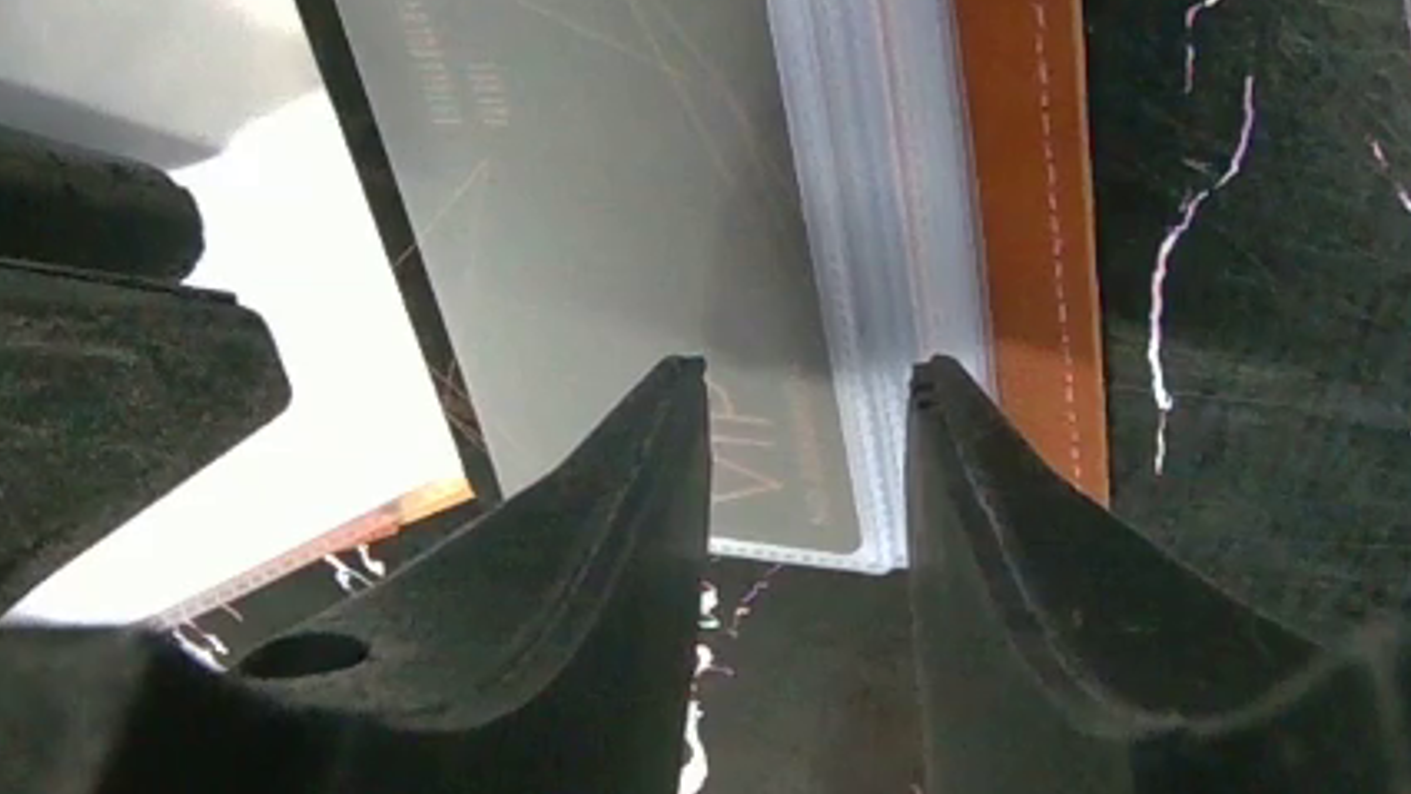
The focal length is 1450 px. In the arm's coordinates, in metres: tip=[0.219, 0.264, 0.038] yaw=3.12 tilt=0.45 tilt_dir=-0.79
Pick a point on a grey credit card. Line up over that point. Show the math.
Grey credit card: pixel (549, 1)
Going straight down, the gripper lands at: (829, 331)
Gap right in the picture ≈ -0.029 m
Gap up in the picture ≈ 0.036 m
Picture right, in the arm's axes = (cos(yaw), sin(yaw)) = (cos(3.12), sin(3.12)) = (-1.000, 0.022)
Picture up, in the arm's axes = (-sin(yaw), cos(yaw)) = (-0.022, -1.000)
Move = gap right × picture right + gap up × picture up = -0.029 × (-1.000, 0.022) + 0.036 × (-0.022, -1.000) = (0.028, -0.037) m
Goal = tip + move = (0.219, 0.264) + (0.028, -0.037) = (0.247, 0.227) m
Length of the move = √(0.028² + (-0.037)²) = 0.046 m
Lined up already (within 0.02 m)? 0.046 ≥ 0.02, so no
